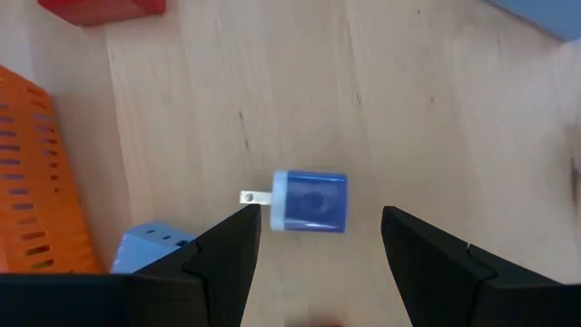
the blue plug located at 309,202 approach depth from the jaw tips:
2.2 centimetres
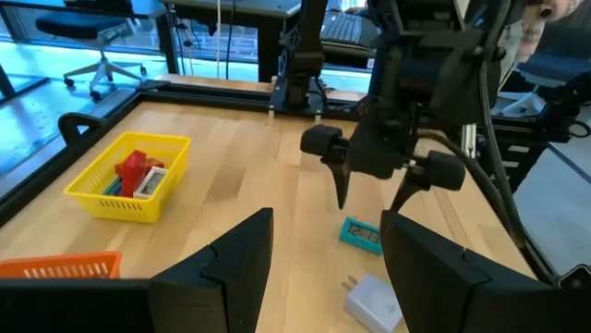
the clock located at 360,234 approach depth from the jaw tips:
26.3 centimetres
